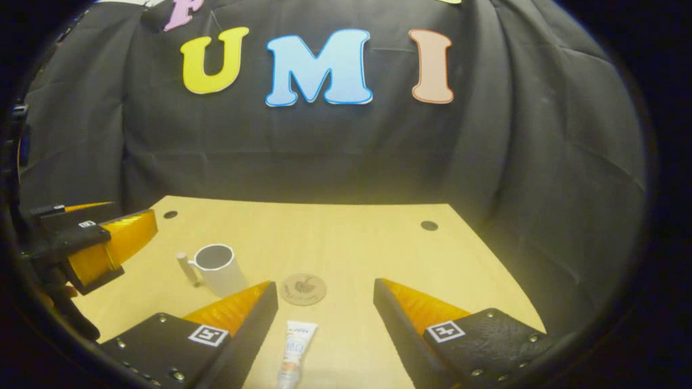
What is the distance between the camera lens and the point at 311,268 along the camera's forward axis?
43.8 cm

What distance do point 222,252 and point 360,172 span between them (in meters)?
0.518

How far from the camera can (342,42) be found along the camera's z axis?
0.551 meters

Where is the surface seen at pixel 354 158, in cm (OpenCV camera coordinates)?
(3.1, -13.4, 71.4)

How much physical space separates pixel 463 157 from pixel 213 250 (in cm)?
78.9

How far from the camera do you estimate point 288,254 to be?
0.475 m

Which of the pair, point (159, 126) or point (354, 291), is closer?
point (354, 291)

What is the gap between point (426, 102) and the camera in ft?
2.077

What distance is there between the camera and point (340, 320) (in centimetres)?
31.6

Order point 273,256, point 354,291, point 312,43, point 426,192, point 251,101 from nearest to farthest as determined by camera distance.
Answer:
point 354,291 → point 273,256 → point 312,43 → point 251,101 → point 426,192

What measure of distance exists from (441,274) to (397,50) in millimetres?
722

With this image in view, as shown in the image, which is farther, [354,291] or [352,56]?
[352,56]

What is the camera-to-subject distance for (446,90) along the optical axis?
0.608 meters

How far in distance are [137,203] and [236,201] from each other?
0.559 m

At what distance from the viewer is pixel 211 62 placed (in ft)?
1.889

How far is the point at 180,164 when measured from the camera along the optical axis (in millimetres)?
741

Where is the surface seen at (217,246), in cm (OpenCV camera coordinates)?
(-22.0, 10.3, 32.8)

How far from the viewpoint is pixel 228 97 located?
0.640m

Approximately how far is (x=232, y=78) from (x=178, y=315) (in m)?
0.811

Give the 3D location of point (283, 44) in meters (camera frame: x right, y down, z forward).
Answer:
(-0.184, -0.566, 0.555)

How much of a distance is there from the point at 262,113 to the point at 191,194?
51.2 centimetres

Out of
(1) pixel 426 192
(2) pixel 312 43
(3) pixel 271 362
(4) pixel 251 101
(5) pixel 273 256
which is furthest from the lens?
(1) pixel 426 192
